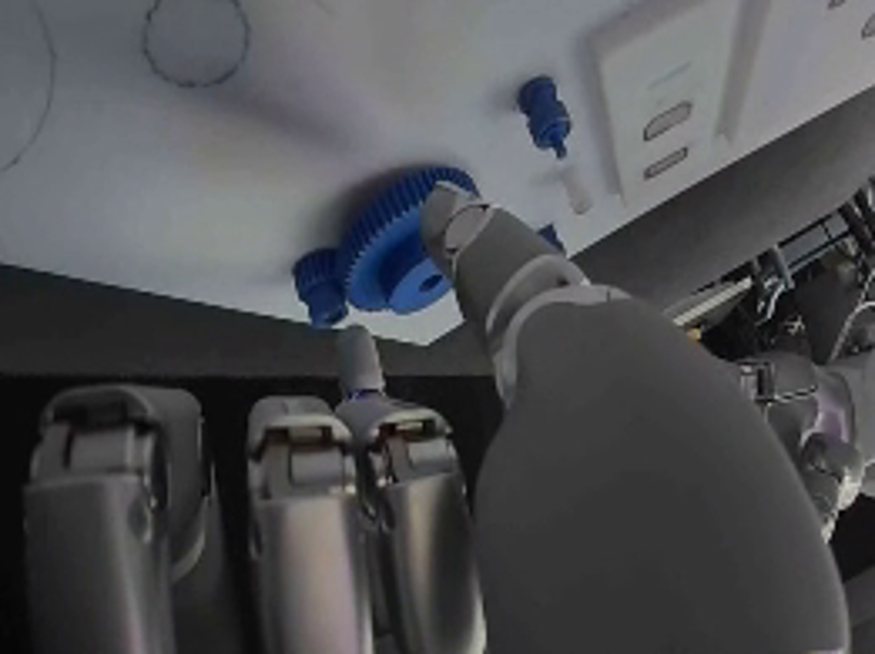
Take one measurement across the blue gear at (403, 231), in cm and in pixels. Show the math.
True size ≈ 4.6 cm
Edges: (384, 305), (420, 172)
Size in pixels = √((420 - 384)² + (305 - 172)²) = 138 px
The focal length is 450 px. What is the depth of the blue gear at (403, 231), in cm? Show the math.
Distance from the camera = focal length · true size / size in pixels = 450 · 4.6 / 138 = 15.0 cm
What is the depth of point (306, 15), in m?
0.08
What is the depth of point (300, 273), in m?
0.16
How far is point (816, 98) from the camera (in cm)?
20.4
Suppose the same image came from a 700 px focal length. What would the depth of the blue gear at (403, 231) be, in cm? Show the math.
Distance from the camera = focal length · true size / size in pixels = 700 · 4.6 / 138 = 23.3 cm
